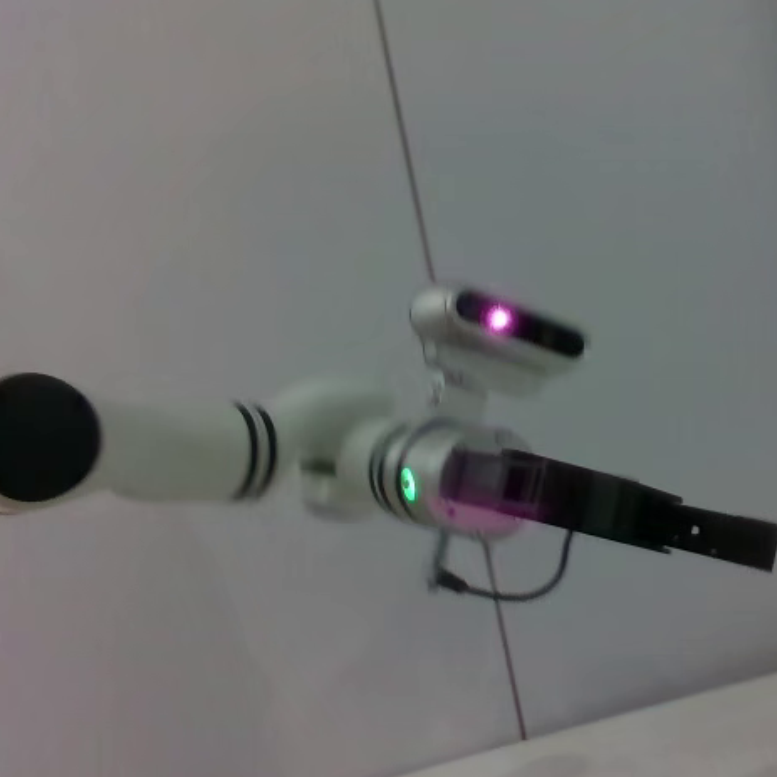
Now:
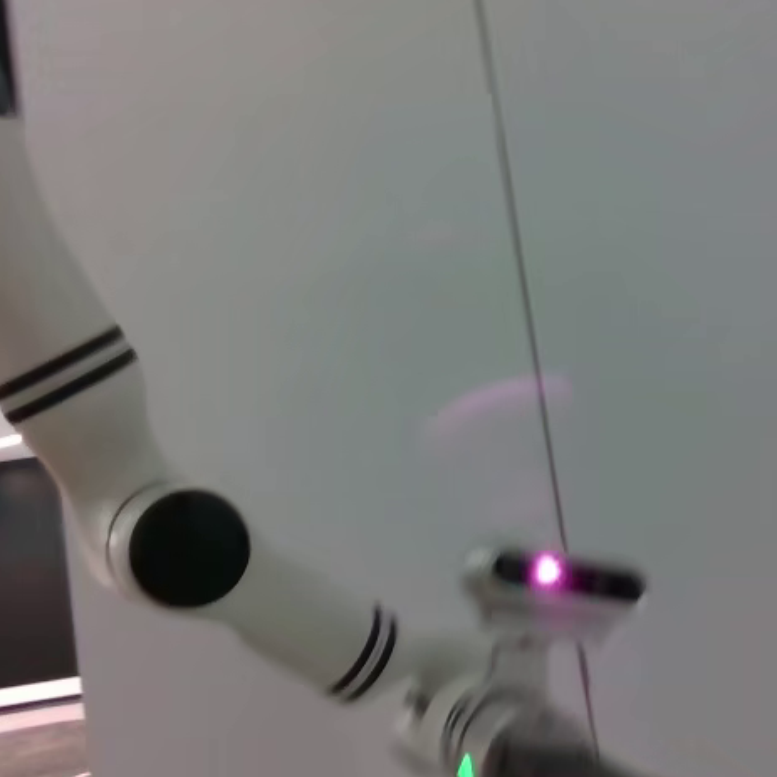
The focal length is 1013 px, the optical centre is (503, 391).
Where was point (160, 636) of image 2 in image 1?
[42, 541]
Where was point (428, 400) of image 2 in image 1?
[310, 277]
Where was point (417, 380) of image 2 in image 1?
[296, 256]
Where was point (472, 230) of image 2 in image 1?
[343, 91]
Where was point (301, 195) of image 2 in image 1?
[150, 58]
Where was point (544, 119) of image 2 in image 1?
out of view
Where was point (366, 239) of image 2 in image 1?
[227, 104]
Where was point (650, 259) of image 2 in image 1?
[535, 115]
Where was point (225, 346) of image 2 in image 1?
[81, 230]
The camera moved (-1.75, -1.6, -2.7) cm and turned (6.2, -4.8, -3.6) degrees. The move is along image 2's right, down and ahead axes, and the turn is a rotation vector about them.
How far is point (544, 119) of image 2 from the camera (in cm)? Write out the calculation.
In image 1: out of view, so can't triangulate
Estimated depth ≈ 85.4 cm
